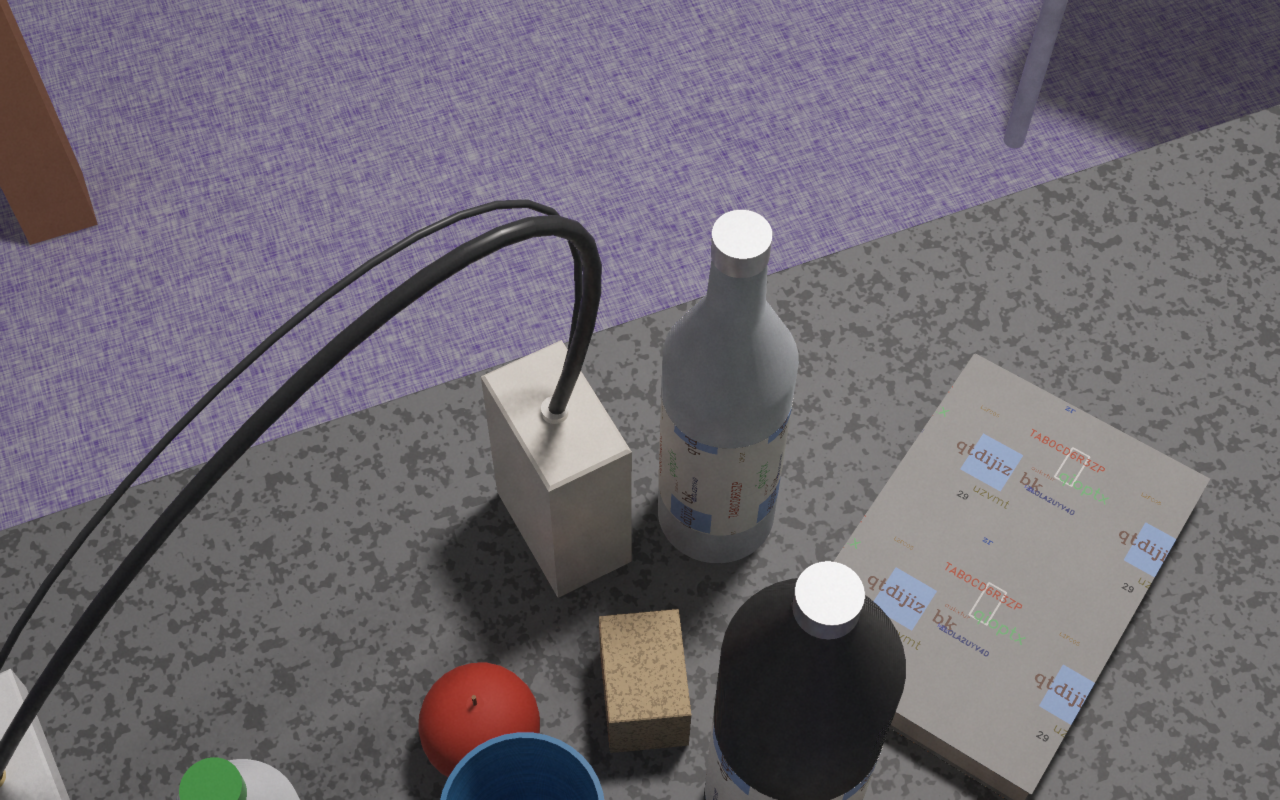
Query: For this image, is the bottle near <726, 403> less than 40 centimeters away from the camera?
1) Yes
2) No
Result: 2
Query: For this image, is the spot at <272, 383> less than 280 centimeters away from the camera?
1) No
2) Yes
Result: 2
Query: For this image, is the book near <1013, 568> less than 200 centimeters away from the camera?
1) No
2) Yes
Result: 2
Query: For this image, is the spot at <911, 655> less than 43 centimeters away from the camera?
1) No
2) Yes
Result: 1
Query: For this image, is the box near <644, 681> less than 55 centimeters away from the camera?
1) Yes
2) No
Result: 2
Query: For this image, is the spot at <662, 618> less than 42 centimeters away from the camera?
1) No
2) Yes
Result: 1
